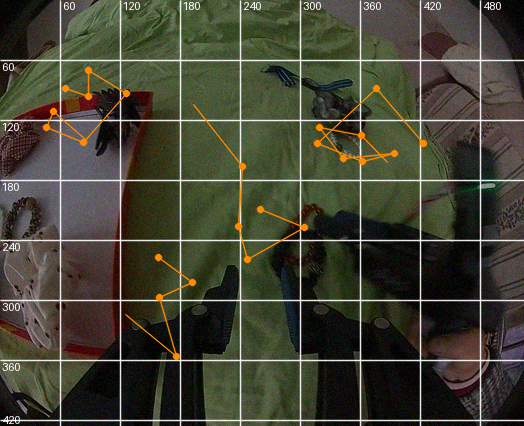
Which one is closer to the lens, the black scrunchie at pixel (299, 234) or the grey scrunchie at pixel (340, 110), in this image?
the black scrunchie
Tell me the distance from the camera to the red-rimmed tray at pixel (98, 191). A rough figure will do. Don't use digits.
five inches
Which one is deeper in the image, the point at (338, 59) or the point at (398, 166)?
the point at (338, 59)
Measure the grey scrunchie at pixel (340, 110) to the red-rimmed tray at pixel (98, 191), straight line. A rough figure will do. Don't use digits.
thirteen inches
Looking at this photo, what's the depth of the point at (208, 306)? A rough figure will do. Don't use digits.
three inches
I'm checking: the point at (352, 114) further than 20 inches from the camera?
no
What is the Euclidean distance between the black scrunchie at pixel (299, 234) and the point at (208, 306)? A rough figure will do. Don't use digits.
five inches
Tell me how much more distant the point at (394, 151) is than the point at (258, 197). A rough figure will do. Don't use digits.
six inches
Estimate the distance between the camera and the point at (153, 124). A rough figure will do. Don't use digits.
seven inches
